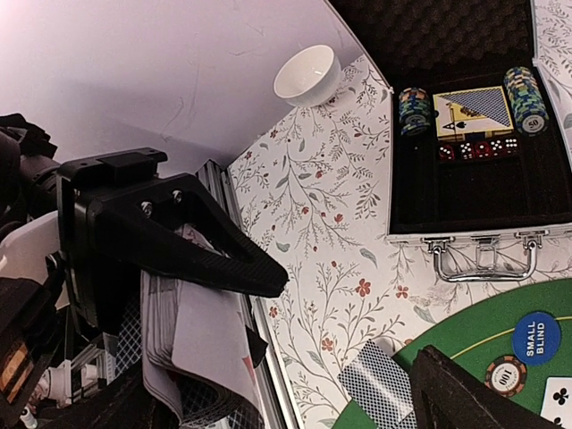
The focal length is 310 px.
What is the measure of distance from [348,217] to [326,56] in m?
0.270

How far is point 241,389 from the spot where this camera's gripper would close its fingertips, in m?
0.023

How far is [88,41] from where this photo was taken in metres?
0.383

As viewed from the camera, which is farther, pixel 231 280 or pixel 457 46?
pixel 457 46

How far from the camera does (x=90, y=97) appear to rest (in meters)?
0.458

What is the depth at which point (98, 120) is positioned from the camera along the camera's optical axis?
495 millimetres

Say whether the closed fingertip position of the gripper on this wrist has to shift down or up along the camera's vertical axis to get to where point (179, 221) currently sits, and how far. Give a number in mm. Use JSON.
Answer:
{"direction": "up", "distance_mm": 48}

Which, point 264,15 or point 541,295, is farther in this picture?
point 264,15

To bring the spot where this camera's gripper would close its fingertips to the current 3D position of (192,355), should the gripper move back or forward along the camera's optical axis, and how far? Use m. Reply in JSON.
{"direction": "back", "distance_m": 0.018}

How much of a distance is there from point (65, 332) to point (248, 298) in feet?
10.974

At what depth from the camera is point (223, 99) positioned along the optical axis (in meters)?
0.549

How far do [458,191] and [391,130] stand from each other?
109 mm

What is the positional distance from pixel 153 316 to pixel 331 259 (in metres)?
0.296

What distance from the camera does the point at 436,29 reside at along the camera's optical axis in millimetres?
268

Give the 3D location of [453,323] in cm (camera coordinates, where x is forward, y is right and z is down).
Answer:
(24.9, 15.9, 10.6)

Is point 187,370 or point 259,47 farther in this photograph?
point 259,47

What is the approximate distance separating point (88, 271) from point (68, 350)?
3513 mm

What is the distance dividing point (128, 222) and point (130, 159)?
0.045 metres

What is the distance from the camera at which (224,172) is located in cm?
59.2

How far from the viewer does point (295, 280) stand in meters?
0.387

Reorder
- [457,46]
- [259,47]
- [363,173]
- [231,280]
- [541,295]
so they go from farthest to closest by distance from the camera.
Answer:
[259,47] → [363,173] → [457,46] → [541,295] → [231,280]

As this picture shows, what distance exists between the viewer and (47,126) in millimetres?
462

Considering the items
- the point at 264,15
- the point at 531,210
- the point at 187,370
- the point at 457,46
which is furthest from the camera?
the point at 264,15

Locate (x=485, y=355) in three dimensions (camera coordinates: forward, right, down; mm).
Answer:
(217, 181, 130)

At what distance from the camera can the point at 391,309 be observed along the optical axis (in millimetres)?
297

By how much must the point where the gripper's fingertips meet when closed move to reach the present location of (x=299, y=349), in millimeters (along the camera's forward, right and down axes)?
(247, 13, 112)

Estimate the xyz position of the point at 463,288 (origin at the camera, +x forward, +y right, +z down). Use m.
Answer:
(0.259, 0.172, 0.074)
